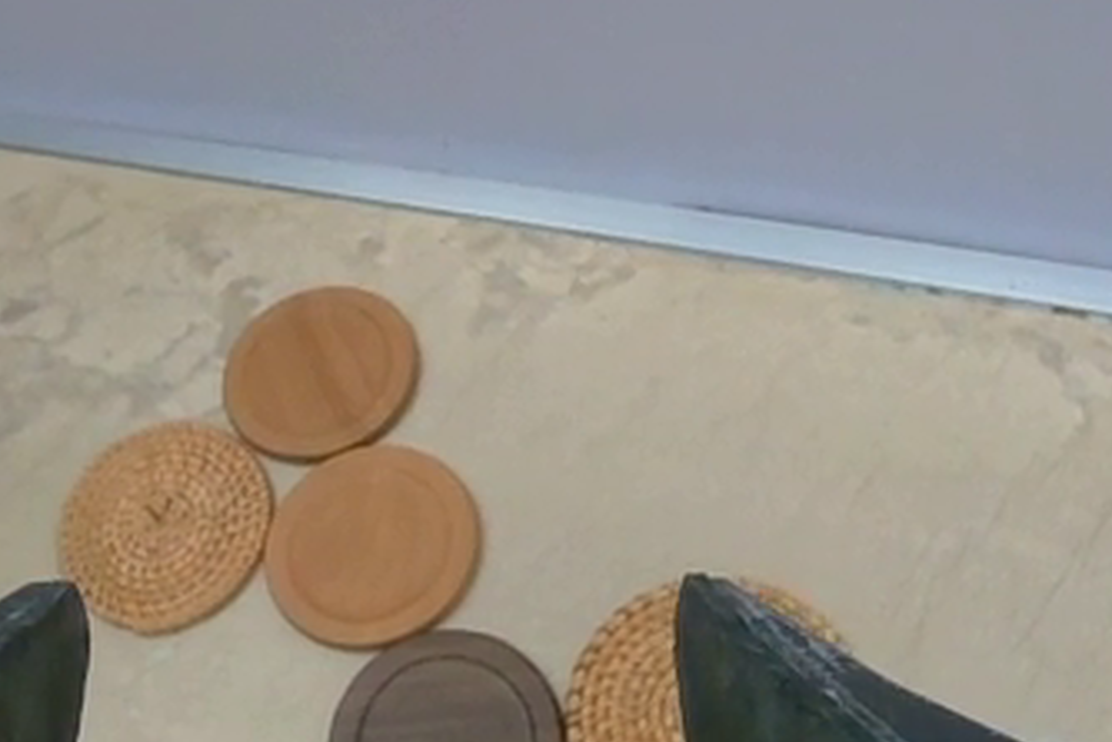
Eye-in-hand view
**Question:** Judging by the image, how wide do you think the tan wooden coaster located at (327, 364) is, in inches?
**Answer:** Around 3.5 inches across.

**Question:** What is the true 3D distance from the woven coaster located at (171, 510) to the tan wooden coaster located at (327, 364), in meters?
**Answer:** Best guess: 0.095 meters.

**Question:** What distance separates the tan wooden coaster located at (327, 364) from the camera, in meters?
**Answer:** Approximately 0.588 meters.

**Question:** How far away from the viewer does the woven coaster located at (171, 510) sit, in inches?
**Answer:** 22.6 inches from the camera.

